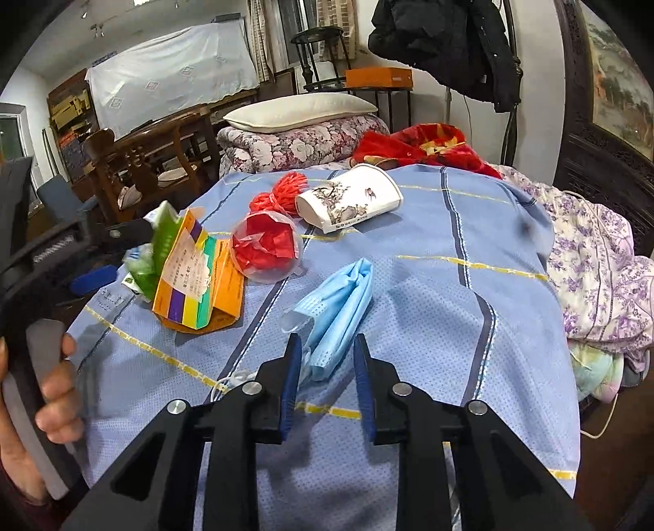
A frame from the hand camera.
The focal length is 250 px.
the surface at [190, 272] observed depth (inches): 6.6
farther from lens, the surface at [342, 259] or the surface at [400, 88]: surface at [400, 88]
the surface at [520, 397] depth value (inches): 3.8
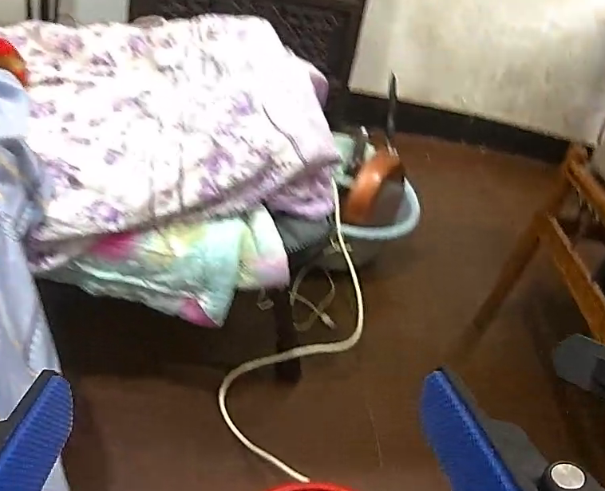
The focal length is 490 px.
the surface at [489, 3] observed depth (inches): 54.8
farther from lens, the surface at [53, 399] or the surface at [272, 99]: surface at [272, 99]
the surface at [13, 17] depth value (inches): 45.3
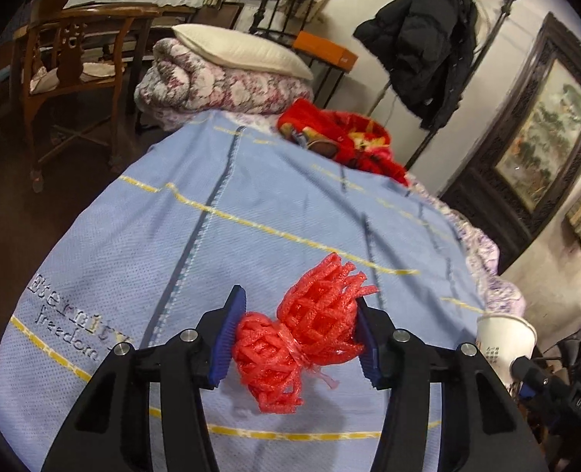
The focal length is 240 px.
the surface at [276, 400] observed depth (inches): 3.0
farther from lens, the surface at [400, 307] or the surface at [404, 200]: surface at [404, 200]
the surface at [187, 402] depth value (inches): 1.7
